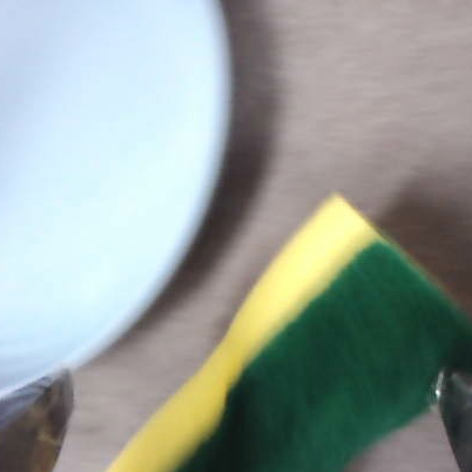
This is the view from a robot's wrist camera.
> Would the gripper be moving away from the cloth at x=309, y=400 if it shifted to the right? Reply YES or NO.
NO
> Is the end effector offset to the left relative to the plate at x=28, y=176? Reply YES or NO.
NO
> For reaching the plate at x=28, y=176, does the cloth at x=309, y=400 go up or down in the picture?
up
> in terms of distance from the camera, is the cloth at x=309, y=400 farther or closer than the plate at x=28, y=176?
closer
